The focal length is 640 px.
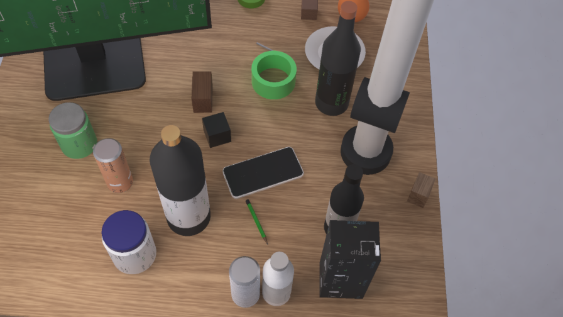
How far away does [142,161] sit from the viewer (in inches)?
52.35

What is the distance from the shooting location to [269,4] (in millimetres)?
1560

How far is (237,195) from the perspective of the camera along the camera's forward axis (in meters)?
1.29

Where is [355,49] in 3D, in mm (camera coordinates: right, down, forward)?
(145, -212, 1238)

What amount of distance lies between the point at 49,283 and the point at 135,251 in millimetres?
203

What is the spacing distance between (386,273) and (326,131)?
33.8cm

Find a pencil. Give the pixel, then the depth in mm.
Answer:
(256, 220), 1264 mm

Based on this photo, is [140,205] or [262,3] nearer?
[140,205]

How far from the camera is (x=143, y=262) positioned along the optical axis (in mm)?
1175

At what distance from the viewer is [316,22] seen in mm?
1537

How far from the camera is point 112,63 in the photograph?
144.2 centimetres

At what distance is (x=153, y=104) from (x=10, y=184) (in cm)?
33.7

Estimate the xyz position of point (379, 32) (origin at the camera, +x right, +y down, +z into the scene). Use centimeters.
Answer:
(23.5, -30.2, 152.8)

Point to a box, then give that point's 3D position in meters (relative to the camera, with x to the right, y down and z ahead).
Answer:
[349, 258], at (0.110, 0.161, 1.024)

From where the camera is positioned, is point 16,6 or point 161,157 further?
point 16,6

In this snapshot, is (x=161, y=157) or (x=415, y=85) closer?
(x=161, y=157)

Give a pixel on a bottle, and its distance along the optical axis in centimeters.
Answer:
[181, 182], 105.6 centimeters

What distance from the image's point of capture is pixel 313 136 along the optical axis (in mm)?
1376

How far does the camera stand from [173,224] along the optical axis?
1220 millimetres

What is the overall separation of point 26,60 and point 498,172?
1673mm
